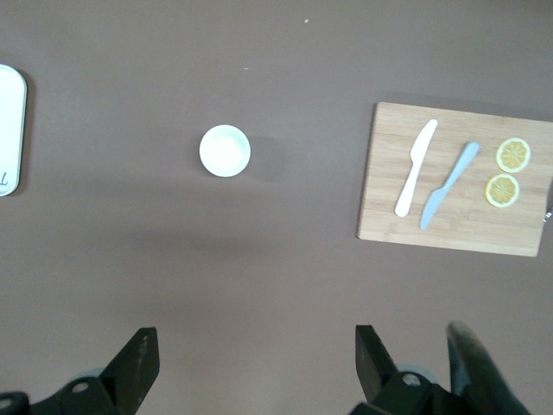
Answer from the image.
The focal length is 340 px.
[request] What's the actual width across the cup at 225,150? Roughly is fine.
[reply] 8 centimeters
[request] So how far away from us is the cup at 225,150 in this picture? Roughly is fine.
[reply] 53 centimeters
